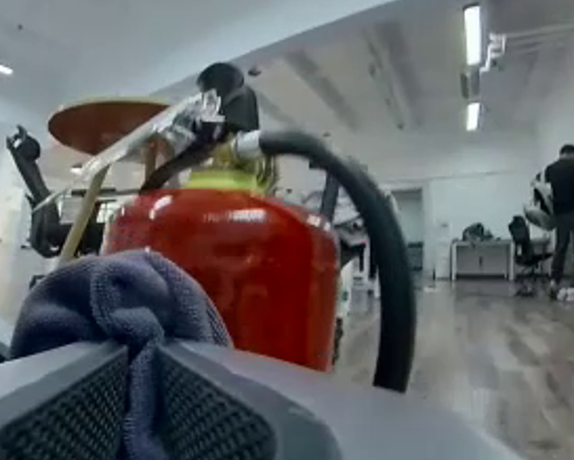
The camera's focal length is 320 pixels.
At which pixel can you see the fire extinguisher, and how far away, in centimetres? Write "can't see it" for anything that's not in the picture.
[236, 251], 12.3 cm
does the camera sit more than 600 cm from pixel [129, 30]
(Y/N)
N
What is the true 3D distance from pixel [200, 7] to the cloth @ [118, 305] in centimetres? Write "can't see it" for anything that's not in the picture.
That's roughly 388.9 cm.
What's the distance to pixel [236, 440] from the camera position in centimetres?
Close to 7.8 cm.
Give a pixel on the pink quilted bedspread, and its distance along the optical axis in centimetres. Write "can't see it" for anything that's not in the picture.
can't see it
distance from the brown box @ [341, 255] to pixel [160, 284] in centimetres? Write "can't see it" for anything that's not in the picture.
can't see it
